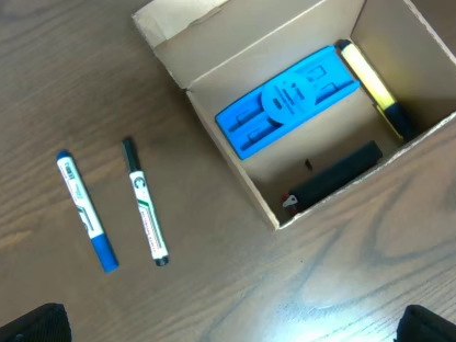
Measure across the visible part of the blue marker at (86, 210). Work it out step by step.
Physical size ≈ 13.9 cm
Endpoints: (60, 151), (112, 270)
Size in the image = √((112 − 60)² + (270 − 151)²) = 130 px
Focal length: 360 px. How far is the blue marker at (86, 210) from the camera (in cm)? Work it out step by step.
Depth = focal length × physical size ÷ size in the image = 360 × 13.9 ÷ 130 = 38.5 cm
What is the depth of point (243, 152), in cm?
36.0
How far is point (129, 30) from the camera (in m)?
0.408
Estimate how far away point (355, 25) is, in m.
0.364
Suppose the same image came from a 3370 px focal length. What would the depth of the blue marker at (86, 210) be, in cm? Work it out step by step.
Depth = focal length × physical size ÷ size in the image = 3370 × 13.9 ÷ 130 = 360.3 cm
